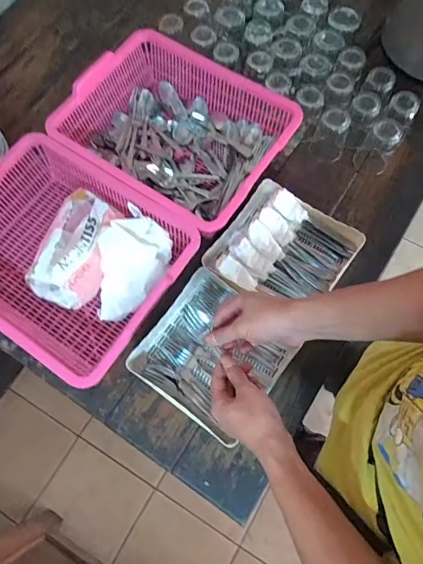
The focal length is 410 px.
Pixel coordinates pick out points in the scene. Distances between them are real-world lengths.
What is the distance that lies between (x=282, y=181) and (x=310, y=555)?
2.067ft

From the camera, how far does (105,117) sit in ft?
2.779

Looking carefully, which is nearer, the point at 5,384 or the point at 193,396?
the point at 193,396

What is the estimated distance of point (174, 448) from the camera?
654mm

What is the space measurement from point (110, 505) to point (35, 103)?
3.804 feet

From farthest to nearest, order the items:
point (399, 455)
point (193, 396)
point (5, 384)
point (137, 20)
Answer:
point (5, 384)
point (137, 20)
point (193, 396)
point (399, 455)

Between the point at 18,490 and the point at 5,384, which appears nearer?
the point at 18,490

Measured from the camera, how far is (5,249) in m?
0.784

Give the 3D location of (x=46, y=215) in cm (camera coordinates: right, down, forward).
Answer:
(-33.0, -13.3, 81.4)

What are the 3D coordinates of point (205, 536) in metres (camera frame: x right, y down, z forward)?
(-0.019, 0.754, 1.204)

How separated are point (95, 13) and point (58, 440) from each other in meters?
1.238

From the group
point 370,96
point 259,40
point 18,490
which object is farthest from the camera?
point 18,490

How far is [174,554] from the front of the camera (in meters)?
1.184

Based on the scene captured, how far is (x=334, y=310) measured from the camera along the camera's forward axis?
1.527ft

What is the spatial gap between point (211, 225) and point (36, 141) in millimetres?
372

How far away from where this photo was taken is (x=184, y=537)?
120.4 cm

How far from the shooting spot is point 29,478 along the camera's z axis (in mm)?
1253

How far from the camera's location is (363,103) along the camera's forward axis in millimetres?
779

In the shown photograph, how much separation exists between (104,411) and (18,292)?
284 millimetres

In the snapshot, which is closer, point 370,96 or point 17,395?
point 370,96

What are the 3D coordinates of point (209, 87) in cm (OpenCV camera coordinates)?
(-0.3, -39.5, 82.6)

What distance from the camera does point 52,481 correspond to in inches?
49.75

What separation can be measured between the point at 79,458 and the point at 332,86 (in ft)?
4.150
